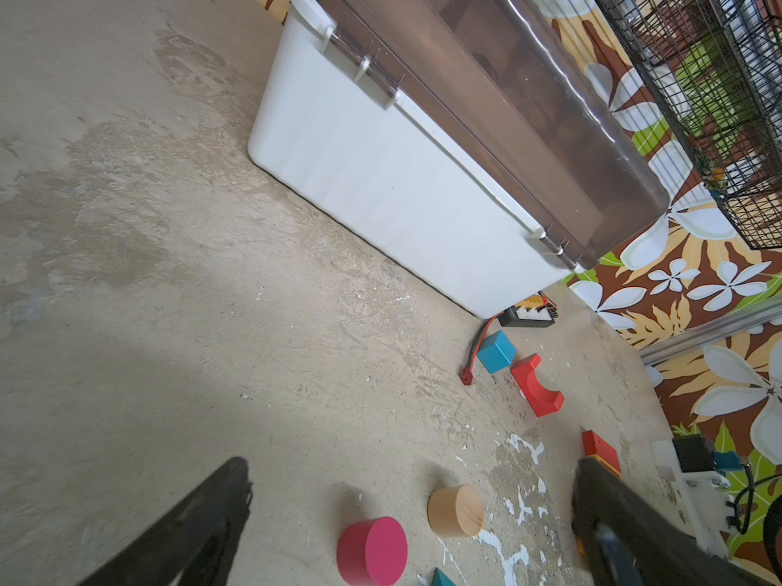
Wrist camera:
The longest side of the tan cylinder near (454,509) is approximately 42 millimetres.
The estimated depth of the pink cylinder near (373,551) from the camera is 179 millimetres.
